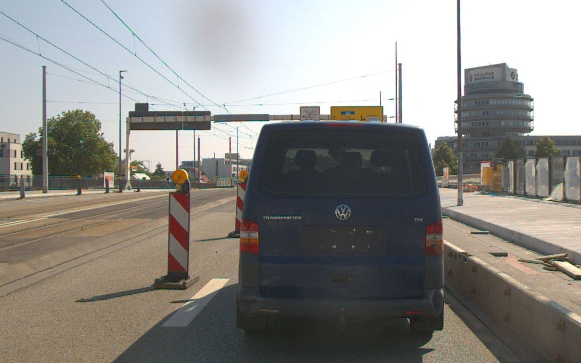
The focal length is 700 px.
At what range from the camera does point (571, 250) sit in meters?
12.5

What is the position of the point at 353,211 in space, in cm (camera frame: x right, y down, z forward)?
(52, 24, 576)

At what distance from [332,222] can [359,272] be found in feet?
1.48

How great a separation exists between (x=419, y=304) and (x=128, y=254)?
8.12m

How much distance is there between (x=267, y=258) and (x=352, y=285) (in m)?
0.74

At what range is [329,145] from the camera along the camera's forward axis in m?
5.78

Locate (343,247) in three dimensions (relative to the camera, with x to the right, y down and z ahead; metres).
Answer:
(0.44, 0.52, 5.77)

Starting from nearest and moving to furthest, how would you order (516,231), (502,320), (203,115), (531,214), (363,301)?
1. (363,301)
2. (502,320)
3. (516,231)
4. (531,214)
5. (203,115)

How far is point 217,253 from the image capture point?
13.1 metres

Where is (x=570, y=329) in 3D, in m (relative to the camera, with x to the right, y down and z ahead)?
(2.03, 1.02, 4.93)

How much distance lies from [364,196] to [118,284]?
15.9 ft

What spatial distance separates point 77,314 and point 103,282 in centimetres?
207

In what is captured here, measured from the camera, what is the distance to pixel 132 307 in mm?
7991

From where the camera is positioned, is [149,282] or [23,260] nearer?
[149,282]

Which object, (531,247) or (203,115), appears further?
(203,115)

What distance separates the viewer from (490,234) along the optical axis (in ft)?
59.5

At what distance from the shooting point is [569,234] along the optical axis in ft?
48.2

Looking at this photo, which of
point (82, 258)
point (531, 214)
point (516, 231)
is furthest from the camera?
point (531, 214)

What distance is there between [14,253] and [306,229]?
7.36 metres

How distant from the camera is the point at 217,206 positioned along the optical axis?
1122 inches

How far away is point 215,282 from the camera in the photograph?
9.64 meters

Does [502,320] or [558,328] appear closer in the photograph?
[558,328]

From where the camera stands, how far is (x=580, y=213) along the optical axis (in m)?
20.6
